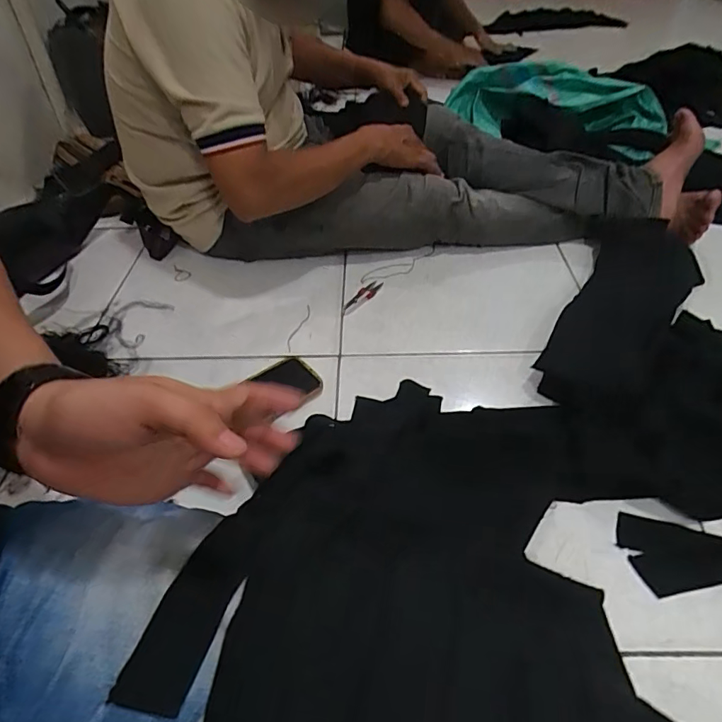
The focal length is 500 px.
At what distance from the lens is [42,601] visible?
330mm

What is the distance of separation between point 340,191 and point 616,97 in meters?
0.729

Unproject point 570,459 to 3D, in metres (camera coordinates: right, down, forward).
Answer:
(0.239, 0.112, 0.571)

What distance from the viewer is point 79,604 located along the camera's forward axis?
1.086 ft

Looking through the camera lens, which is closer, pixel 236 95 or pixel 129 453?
pixel 129 453

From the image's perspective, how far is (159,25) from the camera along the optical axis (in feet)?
2.163

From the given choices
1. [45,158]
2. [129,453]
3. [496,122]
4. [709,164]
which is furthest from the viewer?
[496,122]

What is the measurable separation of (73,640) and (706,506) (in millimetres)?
591

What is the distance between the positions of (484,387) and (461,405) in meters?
0.046

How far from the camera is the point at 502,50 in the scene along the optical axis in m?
2.032

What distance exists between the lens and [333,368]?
0.721 metres

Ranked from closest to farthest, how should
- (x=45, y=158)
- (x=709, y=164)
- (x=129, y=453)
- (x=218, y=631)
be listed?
1. (x=129, y=453)
2. (x=218, y=631)
3. (x=709, y=164)
4. (x=45, y=158)

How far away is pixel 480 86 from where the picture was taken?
1166 mm

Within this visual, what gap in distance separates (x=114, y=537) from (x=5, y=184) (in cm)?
109.8

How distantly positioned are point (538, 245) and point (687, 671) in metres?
0.670

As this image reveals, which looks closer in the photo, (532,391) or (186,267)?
(532,391)

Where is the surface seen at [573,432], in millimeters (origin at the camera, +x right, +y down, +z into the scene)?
(249, 83, 588)

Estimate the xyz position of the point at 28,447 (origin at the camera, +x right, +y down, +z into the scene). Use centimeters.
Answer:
(-17.7, 4.6, 26.7)

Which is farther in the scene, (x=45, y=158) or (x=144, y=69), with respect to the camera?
(x=45, y=158)

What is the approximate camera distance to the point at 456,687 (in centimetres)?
34.2

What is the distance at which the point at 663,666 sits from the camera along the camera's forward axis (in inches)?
17.31

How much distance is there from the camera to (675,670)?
1.434ft

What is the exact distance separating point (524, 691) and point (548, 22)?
90.38 inches
